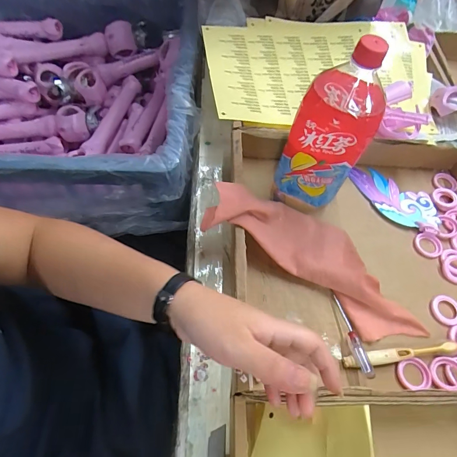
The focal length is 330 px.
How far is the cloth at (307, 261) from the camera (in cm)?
41.7
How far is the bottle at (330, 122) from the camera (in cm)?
41.2
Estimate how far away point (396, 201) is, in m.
0.498
